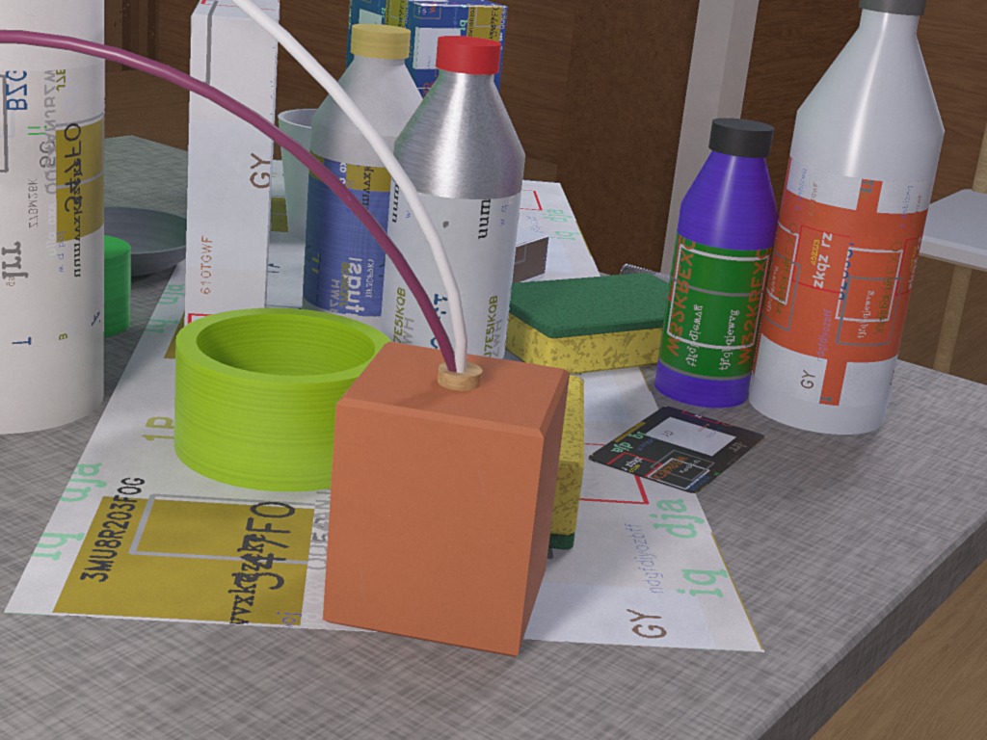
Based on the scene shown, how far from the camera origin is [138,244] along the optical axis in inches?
34.39

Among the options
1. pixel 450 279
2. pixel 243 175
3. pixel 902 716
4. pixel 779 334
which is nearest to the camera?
pixel 450 279

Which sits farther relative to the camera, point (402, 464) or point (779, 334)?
point (779, 334)

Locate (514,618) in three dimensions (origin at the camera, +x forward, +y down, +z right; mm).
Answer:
(481, 83, 7)

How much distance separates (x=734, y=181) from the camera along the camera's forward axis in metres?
0.69

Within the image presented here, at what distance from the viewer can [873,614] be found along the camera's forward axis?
0.54 meters

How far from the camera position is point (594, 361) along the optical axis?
0.75 metres

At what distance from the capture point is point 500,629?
1.585 feet

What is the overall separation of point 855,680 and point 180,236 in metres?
0.51

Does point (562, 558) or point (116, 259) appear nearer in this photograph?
point (562, 558)

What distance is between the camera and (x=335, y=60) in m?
4.82

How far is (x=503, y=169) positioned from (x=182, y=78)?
0.26 meters

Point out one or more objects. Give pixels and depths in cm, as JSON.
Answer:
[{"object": "card", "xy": [678, 449], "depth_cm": 66.8}]

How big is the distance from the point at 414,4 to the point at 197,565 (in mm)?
475

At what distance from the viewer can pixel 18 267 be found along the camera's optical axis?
1.941 feet

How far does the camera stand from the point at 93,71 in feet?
1.95

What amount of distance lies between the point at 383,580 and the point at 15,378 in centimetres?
21.6

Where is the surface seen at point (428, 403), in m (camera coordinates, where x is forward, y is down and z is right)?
(0.470, 0.011, -0.021)
